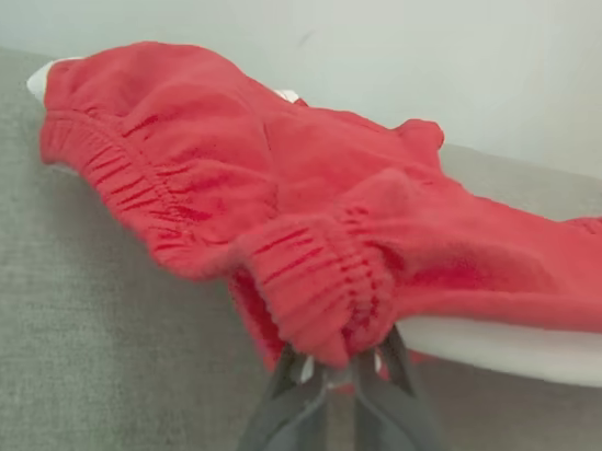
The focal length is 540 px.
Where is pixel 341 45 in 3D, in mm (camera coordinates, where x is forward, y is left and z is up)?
(530, -41, 174)

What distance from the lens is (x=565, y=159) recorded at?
721 mm

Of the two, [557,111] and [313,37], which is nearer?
[313,37]

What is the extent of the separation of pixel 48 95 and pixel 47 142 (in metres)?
0.019

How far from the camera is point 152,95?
0.616 ft

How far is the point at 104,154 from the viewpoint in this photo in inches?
6.81

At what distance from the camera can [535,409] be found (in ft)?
0.685

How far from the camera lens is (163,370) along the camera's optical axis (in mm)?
164

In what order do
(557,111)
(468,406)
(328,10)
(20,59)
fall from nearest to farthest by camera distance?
(468,406)
(20,59)
(328,10)
(557,111)

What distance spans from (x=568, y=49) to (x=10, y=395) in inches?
25.74

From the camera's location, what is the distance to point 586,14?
0.586 metres

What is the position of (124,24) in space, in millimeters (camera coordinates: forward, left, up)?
(463, 145, 166)

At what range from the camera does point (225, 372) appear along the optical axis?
17.1 centimetres

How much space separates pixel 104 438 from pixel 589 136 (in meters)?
0.739

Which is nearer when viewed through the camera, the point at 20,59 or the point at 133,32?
the point at 20,59

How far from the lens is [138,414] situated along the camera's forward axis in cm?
15.1

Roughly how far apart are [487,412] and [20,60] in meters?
0.286

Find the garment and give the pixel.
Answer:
(311, 211)
